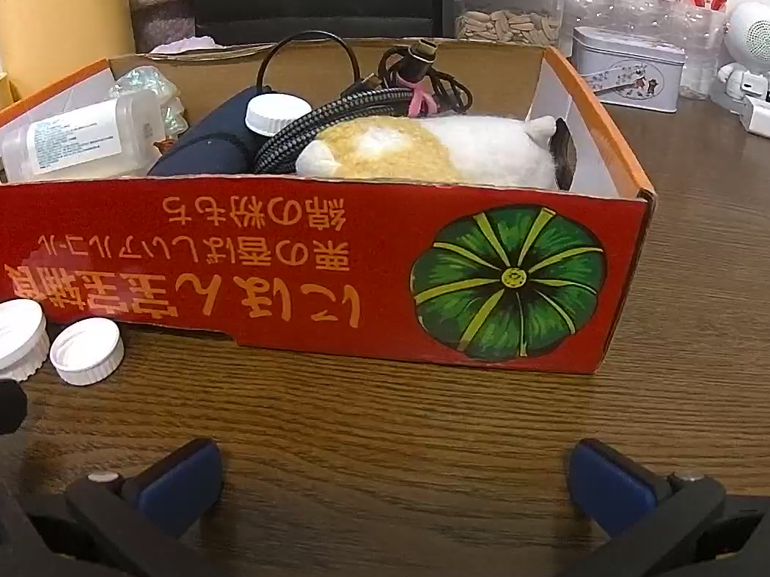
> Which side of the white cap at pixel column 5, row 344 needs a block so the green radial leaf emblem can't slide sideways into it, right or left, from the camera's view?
right
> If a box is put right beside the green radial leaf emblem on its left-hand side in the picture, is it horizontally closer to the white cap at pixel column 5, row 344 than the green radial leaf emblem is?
yes
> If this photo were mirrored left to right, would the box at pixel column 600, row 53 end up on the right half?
no
